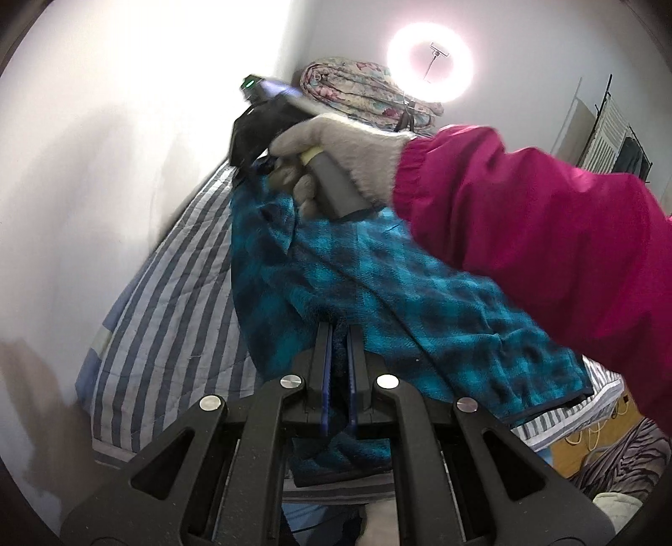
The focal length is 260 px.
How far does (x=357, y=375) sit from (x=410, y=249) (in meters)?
0.307

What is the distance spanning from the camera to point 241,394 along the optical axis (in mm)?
181

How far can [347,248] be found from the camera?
337 mm

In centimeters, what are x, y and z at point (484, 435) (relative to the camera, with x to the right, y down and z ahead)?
(4.3, 4.9, 5.3)

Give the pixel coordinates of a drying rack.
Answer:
[609, 126]

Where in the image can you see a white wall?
(105, 147)

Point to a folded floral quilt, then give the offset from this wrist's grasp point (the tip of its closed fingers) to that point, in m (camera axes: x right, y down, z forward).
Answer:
(361, 88), offset (0.122, -0.880, 0.870)

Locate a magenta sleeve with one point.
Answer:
(525, 202)

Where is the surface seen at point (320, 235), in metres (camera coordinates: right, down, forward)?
(-0.021, -0.042, 0.343)

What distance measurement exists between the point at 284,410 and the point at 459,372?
0.781 feet

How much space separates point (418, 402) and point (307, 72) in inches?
51.47

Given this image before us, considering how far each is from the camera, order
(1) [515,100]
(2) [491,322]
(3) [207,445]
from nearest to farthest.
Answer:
(3) [207,445], (2) [491,322], (1) [515,100]

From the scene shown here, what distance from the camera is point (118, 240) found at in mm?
208

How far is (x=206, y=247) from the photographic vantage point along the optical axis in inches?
11.78

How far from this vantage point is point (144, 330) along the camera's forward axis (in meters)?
0.194

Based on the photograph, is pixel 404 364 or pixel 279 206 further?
pixel 279 206

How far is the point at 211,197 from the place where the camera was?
394 mm

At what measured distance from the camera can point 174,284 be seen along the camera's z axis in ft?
0.809

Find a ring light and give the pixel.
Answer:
[431,61]

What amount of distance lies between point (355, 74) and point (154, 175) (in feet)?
3.604

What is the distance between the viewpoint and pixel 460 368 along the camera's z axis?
9.56 inches

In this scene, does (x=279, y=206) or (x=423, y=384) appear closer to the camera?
(x=423, y=384)
